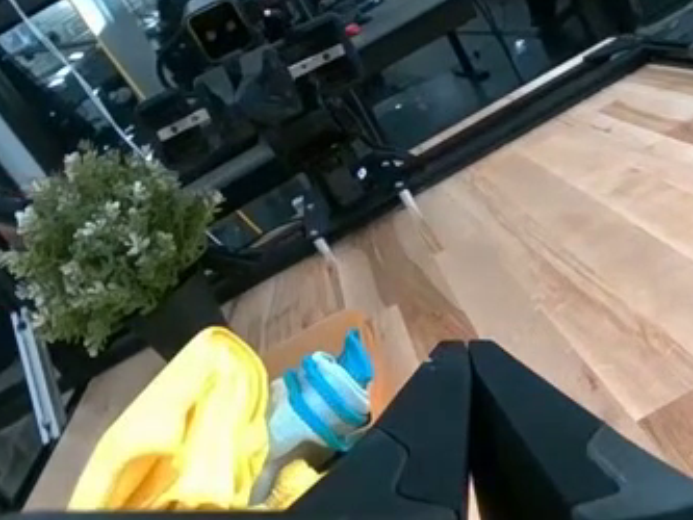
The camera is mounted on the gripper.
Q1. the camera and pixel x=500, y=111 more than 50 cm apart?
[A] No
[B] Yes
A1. B

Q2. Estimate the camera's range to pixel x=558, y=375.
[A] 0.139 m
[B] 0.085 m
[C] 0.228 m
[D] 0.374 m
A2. D

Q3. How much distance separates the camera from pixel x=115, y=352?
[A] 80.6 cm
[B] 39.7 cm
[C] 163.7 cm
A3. A

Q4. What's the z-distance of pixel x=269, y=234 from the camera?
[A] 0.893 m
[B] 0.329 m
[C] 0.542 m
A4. A

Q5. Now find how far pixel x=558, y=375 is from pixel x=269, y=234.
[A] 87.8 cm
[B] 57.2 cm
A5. B

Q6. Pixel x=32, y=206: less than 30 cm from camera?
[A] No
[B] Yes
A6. A

